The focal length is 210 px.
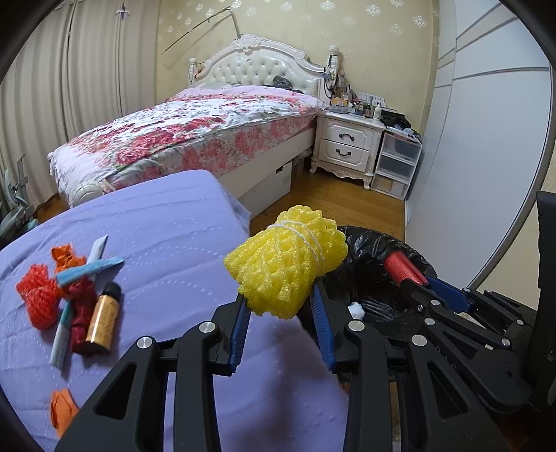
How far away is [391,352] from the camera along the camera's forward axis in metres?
0.06

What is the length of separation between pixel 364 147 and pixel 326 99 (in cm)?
65.3

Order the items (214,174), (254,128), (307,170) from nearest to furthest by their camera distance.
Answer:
(214,174)
(254,128)
(307,170)

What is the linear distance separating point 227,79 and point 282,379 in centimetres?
265.1

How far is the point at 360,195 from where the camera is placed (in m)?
1.60

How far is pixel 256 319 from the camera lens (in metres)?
0.16

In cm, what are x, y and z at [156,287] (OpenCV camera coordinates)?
(-11.9, 5.1, 17.5)

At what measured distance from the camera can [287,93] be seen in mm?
1405

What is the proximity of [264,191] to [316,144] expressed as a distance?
0.73 meters

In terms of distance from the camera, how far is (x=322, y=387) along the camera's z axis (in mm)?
121

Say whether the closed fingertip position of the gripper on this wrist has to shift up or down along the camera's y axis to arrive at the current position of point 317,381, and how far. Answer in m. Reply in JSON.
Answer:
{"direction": "down", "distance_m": 0.070}

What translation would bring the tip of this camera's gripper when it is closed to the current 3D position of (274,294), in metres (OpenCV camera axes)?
(-0.003, -0.005, -0.030)

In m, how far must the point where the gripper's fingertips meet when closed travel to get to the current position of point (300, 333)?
0.05

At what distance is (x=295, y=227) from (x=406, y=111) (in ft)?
6.80

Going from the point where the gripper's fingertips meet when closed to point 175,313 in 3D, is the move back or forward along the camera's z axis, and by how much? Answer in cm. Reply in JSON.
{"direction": "forward", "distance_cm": 2.7}

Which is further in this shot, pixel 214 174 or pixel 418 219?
pixel 418 219

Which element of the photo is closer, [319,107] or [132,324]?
[132,324]

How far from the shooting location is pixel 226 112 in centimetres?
84.2

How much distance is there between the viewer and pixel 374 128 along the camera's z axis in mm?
1363

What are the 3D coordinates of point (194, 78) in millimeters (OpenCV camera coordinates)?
(-1147, -2040, 2088)

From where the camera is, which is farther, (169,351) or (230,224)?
(230,224)

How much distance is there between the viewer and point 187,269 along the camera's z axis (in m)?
0.19

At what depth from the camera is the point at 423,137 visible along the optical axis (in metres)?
1.40

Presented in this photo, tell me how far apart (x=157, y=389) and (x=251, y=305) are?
0.204ft

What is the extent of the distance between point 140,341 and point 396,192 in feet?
6.21

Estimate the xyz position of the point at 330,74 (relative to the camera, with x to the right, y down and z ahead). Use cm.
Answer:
(44.9, -143.0, 149.6)

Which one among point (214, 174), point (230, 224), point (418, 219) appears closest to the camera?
point (230, 224)
